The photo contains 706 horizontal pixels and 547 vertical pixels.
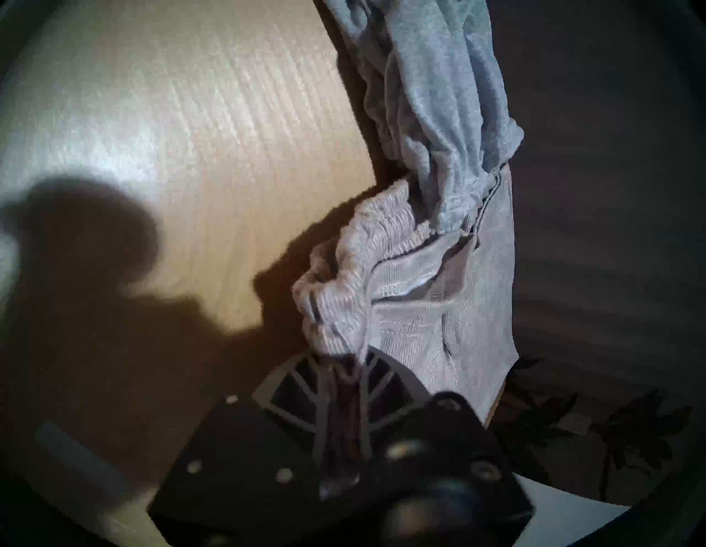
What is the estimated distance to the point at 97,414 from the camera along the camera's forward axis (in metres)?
0.072

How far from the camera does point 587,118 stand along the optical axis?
583 millimetres

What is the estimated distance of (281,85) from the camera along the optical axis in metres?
0.105

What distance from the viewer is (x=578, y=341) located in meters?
0.974

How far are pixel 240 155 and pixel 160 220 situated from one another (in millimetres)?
38

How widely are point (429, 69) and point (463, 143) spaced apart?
4.0cm

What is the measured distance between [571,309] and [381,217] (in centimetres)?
116.6

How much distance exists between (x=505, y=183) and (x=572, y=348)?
1.142 m

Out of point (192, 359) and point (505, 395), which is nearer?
point (192, 359)

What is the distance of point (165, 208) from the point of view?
8.4 centimetres

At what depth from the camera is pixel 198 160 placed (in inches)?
3.47

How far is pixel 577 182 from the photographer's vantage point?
0.693 m

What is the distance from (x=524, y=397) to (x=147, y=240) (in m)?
1.340

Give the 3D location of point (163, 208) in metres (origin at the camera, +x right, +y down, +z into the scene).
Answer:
(-0.061, -0.021, 0.083)

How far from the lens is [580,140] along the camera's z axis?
627mm

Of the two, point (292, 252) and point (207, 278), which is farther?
point (292, 252)

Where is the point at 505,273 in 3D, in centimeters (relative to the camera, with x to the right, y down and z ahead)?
(22.3, 0.2, 36.5)

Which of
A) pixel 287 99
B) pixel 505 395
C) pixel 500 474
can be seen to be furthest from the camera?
pixel 505 395

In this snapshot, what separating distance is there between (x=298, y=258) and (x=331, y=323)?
40 millimetres

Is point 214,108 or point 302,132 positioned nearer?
point 214,108

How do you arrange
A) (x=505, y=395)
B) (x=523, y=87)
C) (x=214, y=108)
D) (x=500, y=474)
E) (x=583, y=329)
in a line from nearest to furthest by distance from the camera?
(x=500, y=474) → (x=214, y=108) → (x=523, y=87) → (x=583, y=329) → (x=505, y=395)

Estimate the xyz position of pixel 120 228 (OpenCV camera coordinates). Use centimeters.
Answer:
(-7.1, -1.4, 7.4)

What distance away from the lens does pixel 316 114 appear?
121 millimetres
